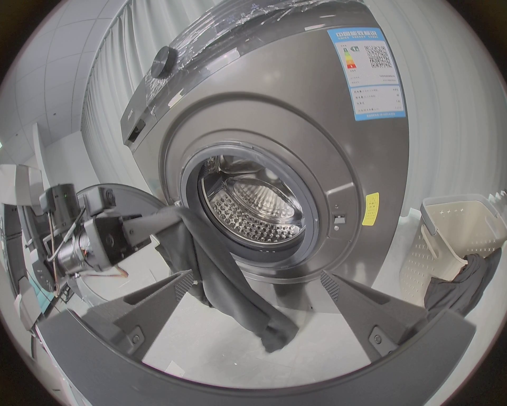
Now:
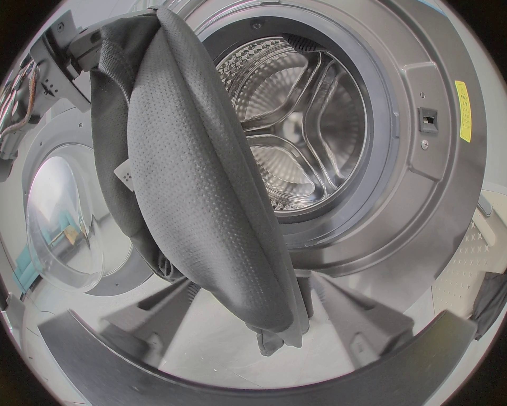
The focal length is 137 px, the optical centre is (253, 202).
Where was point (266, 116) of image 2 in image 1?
[250, 162]
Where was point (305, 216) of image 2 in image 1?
[282, 247]
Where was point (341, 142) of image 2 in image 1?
hidden
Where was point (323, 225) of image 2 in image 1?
[289, 259]
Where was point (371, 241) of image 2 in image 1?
[316, 266]
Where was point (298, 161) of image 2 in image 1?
[279, 194]
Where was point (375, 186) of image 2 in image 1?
[310, 245]
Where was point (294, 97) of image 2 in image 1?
hidden
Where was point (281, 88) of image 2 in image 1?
hidden
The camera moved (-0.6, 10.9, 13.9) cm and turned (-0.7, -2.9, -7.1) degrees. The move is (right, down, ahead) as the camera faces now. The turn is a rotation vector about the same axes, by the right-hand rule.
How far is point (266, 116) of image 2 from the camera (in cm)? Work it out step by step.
In image 1: (250, 162)
Lens distortion: too large to triangulate
Depth ~ 39.1 cm
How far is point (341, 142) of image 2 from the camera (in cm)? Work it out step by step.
In image 1: hidden, so can't triangulate
Depth ~ 33.4 cm
